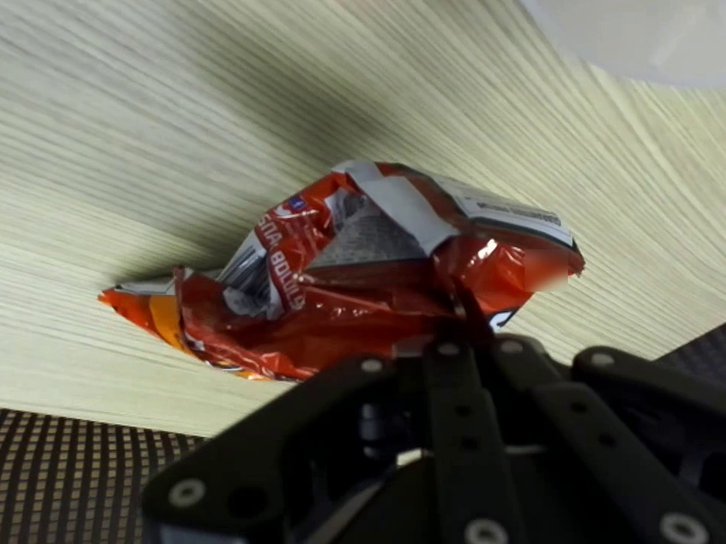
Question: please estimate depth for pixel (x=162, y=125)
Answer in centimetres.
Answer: I'd estimate 23.7 centimetres.

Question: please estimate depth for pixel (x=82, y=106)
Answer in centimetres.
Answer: I'd estimate 22.2 centimetres.

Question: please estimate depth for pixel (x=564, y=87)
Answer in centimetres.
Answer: I'd estimate 26.5 centimetres.

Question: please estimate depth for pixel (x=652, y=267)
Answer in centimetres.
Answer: I'd estimate 41.0 centimetres.

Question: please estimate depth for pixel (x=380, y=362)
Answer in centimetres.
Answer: I'd estimate 12.3 centimetres.

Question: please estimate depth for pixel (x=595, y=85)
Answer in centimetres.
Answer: I'd estimate 26.8 centimetres.

